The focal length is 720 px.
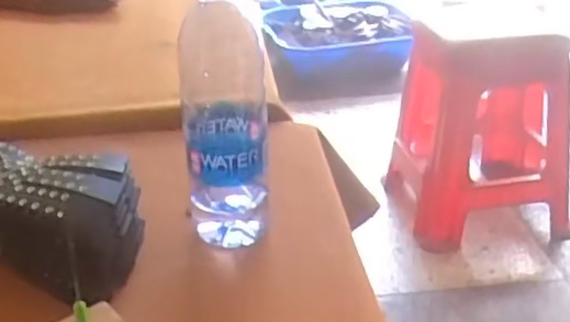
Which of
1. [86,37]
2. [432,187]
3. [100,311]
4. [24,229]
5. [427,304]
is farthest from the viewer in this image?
[432,187]

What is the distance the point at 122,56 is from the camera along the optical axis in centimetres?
101.3

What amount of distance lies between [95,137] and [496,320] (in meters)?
1.157

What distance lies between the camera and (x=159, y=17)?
3.627 ft

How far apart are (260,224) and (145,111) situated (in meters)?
0.253

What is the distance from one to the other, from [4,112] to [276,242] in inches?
15.41

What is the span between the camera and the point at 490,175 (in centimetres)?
230.4

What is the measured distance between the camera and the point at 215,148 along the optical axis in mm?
539

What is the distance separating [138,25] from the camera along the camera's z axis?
1091mm

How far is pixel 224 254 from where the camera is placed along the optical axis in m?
0.571

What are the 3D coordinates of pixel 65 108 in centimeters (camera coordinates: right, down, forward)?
(-25.2, -6.0, 81.0)

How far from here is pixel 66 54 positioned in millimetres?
1000

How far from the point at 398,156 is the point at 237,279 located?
1.610m

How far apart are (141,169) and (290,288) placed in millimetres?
222

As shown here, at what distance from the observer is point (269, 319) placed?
0.506 meters

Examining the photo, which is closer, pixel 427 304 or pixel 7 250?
pixel 7 250

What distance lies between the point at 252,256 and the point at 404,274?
4.119 feet

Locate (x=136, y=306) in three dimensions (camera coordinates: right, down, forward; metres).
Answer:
(-0.111, 0.108, 0.533)

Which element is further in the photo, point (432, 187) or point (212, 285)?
point (432, 187)

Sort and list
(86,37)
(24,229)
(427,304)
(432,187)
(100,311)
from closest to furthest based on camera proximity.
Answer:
(100,311) < (24,229) < (86,37) < (427,304) < (432,187)

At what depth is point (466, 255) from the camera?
1.834m

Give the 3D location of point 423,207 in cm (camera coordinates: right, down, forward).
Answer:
(34.9, 11.6, 184.0)

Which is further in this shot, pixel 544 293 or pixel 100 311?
pixel 544 293
